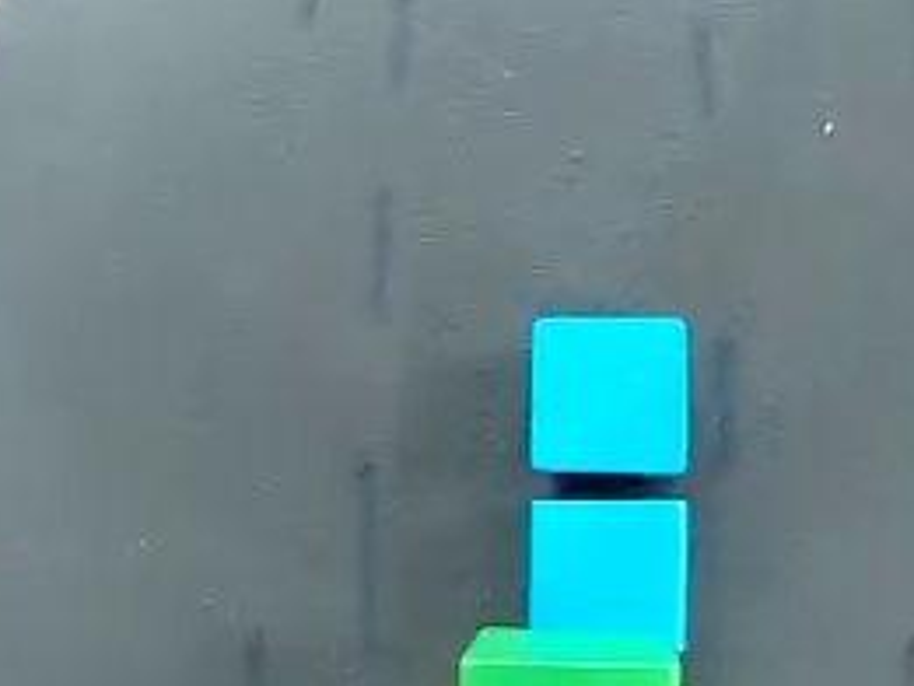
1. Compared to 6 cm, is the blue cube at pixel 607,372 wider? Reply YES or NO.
NO
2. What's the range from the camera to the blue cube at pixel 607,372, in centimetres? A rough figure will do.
I'd estimate 14 cm.
